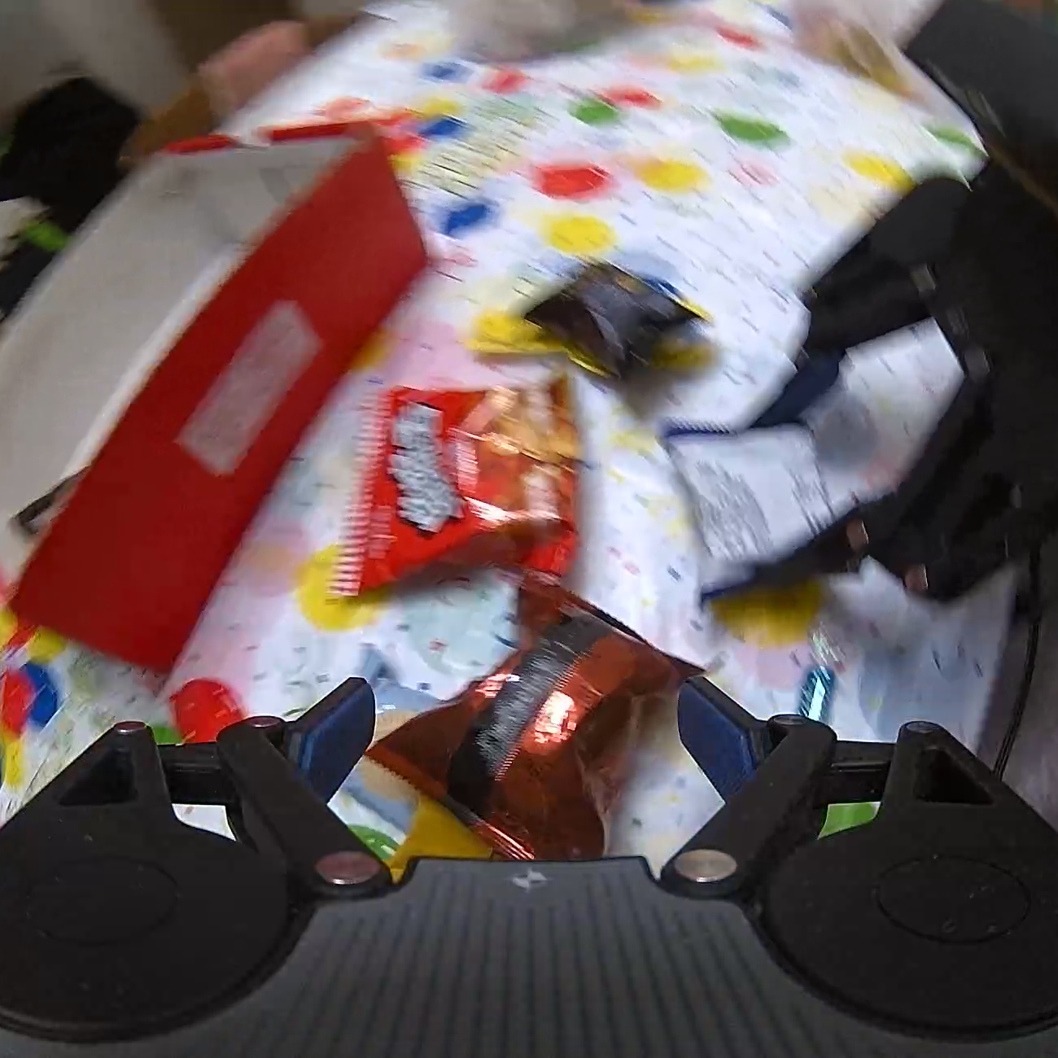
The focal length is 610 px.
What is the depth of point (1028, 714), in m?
0.182
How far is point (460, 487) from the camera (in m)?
0.240
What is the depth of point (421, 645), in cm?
25.1
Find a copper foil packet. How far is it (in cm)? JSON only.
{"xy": [531, 754], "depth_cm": 16.8}
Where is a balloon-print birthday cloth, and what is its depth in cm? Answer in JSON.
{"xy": [689, 152], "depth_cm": 34.5}
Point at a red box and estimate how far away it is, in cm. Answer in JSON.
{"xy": [160, 373], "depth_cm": 20.4}
